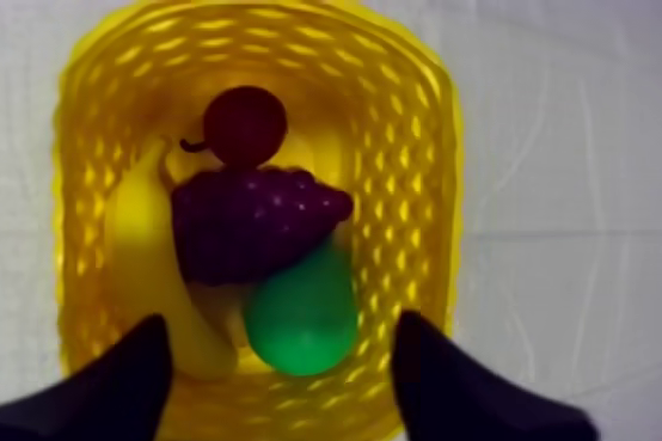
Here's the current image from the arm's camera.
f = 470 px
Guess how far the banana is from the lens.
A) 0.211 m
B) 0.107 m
A
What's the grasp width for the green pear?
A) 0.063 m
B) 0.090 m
A
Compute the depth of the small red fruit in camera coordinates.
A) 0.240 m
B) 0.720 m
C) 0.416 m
A
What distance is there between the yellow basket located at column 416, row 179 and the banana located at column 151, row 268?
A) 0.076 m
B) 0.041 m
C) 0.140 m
C
